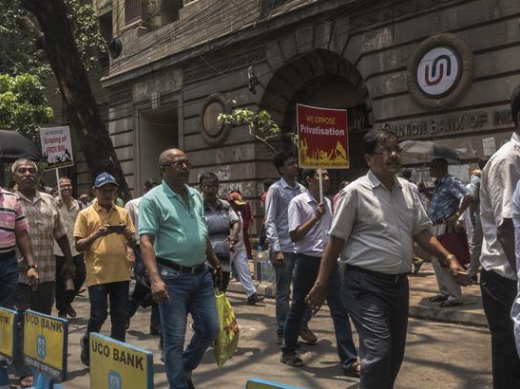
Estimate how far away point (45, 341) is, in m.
2.86
